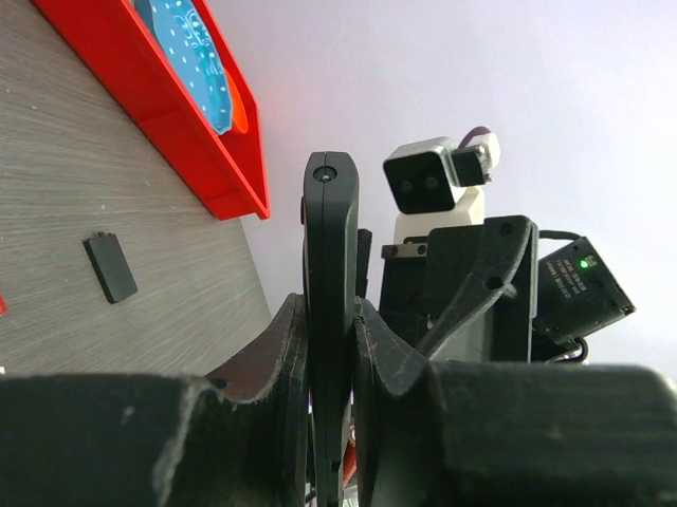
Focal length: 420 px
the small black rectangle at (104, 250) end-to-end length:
6 cm
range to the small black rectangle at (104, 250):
34 cm
